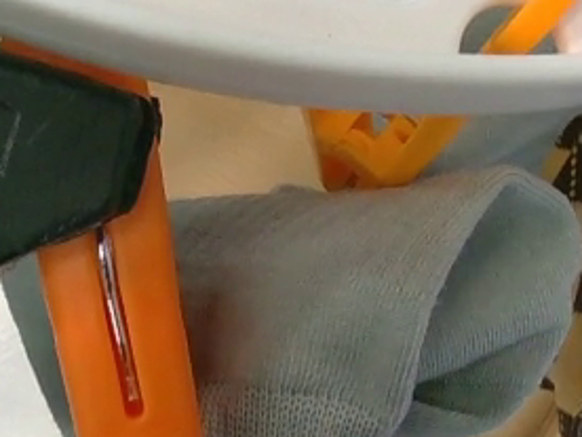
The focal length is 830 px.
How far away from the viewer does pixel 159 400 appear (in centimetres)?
9.8

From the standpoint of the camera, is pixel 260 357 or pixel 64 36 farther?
pixel 260 357

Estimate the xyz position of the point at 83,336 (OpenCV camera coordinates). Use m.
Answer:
(-0.024, 0.014, 0.096)

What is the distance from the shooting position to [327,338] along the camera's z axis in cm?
11.5

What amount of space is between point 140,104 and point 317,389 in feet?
0.153

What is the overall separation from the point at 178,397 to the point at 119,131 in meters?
0.032

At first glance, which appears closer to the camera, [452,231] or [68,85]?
[68,85]

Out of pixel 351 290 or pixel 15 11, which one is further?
pixel 351 290

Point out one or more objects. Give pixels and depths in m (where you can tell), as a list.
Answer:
- white plastic oval hanger ring [247,24]
- plain grey fabric sock [351,319]: 0.114 m

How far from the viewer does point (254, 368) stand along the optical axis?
11.7 cm

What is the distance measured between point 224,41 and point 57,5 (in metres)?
0.016

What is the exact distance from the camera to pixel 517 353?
0.135m

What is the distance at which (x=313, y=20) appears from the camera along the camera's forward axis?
0.085 meters

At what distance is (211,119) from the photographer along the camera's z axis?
1.690 ft

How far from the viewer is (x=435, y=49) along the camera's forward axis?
0.290 ft

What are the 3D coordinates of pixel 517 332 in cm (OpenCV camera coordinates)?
(3.6, 1.8, 13.1)

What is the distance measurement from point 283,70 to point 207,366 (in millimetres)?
52

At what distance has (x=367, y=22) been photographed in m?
0.086
